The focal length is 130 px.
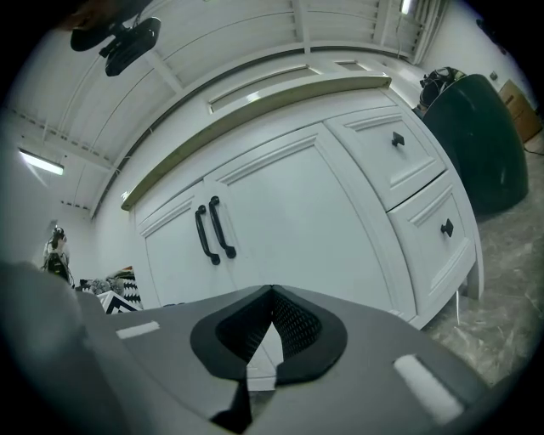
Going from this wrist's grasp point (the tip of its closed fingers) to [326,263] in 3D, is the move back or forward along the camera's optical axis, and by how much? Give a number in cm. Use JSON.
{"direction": "forward", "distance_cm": 8.0}

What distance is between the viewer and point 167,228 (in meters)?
0.259

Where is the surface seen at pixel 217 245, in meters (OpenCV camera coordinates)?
(-0.100, 0.046, 0.222)

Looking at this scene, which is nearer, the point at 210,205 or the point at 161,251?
the point at 210,205

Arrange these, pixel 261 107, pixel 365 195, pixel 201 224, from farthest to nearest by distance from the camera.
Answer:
pixel 261 107, pixel 201 224, pixel 365 195

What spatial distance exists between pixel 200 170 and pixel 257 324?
1.007 ft

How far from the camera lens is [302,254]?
196mm

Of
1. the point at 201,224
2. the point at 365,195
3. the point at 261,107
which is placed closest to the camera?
the point at 365,195

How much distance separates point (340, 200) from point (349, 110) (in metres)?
0.241

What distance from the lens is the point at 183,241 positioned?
0.243 m

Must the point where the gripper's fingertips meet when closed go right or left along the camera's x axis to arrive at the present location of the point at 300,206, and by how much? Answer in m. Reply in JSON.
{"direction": "right", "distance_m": 0.054}

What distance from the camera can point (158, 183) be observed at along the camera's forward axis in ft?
0.940

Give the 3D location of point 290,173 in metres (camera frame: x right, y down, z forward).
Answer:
(0.033, -0.085, 0.224)

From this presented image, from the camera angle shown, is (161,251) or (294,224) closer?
(294,224)

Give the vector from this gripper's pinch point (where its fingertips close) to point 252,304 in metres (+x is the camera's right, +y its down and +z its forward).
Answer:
(-0.006, 0.003, -0.030)

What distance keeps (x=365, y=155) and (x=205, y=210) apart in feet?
1.090

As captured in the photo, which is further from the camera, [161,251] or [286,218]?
[161,251]

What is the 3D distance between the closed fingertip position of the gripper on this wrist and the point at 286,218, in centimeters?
12.2

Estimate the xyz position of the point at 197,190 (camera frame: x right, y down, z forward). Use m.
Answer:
(-0.163, -0.065, 0.256)

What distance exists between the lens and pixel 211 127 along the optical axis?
0.799 feet

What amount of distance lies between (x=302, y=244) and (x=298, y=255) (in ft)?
0.060

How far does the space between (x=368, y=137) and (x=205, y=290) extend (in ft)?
1.490

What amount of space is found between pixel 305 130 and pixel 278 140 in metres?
0.062

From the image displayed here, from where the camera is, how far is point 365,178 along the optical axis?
0.193 meters

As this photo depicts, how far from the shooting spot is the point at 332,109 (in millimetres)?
233

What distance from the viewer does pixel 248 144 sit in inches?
9.83

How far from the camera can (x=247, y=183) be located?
23.6 cm
